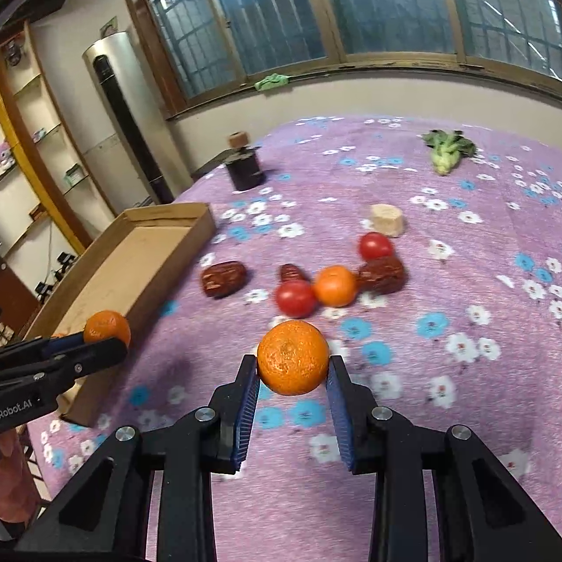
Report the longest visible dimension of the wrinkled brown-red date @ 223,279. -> It's about 4.4 cm long.
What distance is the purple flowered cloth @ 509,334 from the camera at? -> Its depth is about 15.1 cm.
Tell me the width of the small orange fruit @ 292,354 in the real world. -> My estimate is 3.0 cm.
